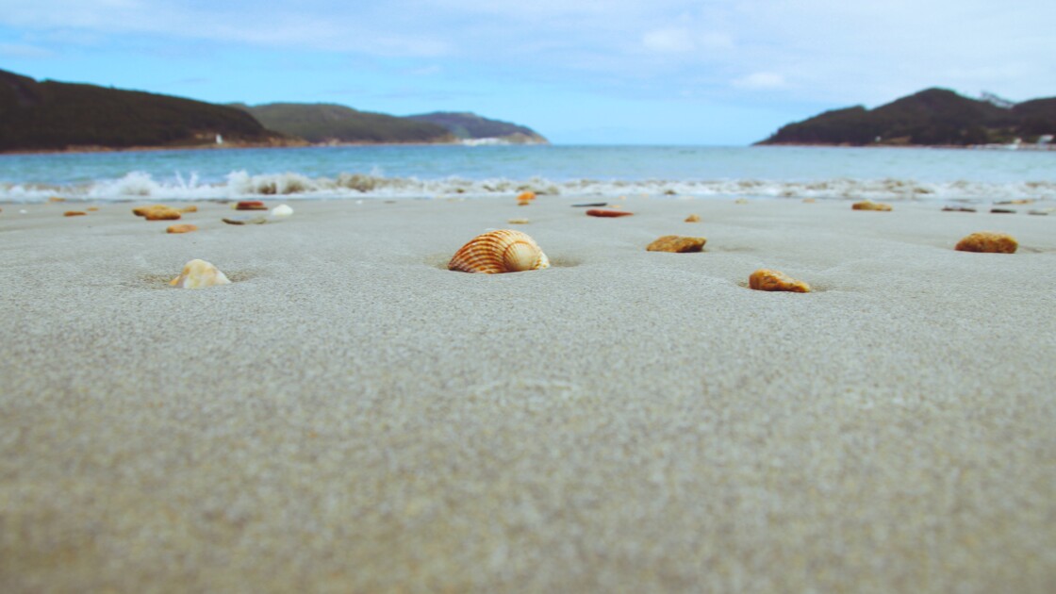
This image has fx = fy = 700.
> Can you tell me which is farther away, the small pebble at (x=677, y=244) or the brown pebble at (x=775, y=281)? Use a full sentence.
Comparing the brown pebble at (x=775, y=281) and the small pebble at (x=677, y=244), the more distant object is the small pebble.
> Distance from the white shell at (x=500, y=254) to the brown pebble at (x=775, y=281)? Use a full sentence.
The segment joining the brown pebble at (x=775, y=281) and the white shell at (x=500, y=254) has a length of 10.8 cm.
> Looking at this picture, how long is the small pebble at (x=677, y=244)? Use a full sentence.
In the real world, the longest dimension of the small pebble at (x=677, y=244) is about 3.1 cm.
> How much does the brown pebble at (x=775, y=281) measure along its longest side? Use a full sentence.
Lengthwise, the brown pebble at (x=775, y=281) comes in at around 2.3 cm.
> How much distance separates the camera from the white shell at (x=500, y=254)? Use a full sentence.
The distance from the camera to the white shell at (x=500, y=254) is 29.0 cm.
